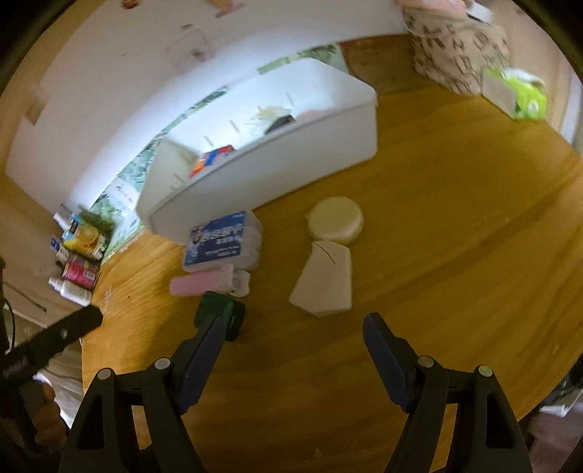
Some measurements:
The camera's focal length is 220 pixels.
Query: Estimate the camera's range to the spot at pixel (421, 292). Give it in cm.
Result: 16.3cm
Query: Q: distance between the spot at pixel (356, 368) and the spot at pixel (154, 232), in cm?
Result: 26.5cm
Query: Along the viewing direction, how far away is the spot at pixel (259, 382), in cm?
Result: 17.8cm
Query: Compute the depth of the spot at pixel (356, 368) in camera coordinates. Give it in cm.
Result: 15.7cm
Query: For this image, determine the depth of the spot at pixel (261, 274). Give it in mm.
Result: 226mm
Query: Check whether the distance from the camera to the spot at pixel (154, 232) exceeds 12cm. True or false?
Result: true
